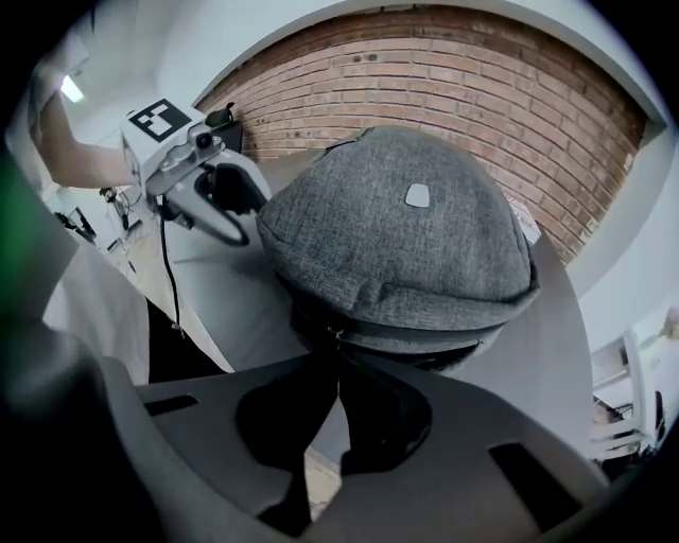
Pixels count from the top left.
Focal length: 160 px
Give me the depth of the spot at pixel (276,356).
Roughly 13.4 cm.
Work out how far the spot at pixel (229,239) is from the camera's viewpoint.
Roughly 13.3 cm.
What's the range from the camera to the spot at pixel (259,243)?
Roughly 23.7 cm.
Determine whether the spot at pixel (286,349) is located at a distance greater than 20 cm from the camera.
No.
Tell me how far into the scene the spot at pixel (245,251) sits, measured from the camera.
Roughly 22.5 cm.
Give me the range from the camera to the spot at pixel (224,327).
Roughly 14.9 cm.
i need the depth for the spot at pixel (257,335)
Roughly 14.6 cm.
